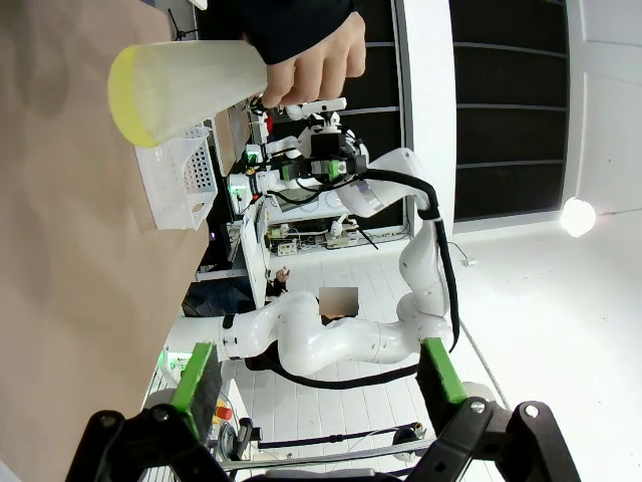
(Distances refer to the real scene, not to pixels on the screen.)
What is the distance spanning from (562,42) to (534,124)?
4.066 ft

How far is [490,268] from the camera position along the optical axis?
398.5cm

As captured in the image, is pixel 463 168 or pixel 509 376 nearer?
pixel 509 376

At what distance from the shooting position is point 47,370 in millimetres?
261

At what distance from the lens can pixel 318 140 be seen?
61.4 centimetres

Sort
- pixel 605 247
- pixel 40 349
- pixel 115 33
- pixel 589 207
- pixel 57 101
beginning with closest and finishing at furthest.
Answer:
pixel 40 349 < pixel 57 101 < pixel 115 33 < pixel 589 207 < pixel 605 247

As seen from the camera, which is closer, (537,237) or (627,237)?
(627,237)

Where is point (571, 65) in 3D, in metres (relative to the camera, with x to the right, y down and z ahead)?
(3.372, -2.427, 3.591)

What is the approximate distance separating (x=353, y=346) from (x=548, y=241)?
4557mm

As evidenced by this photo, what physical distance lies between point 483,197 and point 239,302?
375.8 centimetres

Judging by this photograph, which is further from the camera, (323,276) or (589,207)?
(323,276)

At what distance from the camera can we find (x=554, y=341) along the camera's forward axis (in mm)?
2780

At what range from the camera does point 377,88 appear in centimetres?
387.3

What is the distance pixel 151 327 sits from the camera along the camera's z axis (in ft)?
1.703

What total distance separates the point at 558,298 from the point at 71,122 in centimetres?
412.2

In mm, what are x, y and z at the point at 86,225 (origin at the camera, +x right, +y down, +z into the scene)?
(-278, -26, 373)

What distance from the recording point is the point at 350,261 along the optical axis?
4.516 meters

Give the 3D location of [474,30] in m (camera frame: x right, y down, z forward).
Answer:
(1.800, -2.504, 3.418)

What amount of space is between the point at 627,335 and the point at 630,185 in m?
1.882

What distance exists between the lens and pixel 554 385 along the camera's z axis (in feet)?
7.829

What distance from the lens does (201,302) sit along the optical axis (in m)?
2.427

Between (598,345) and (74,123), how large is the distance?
12.397ft

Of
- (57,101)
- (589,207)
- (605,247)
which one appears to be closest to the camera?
(57,101)
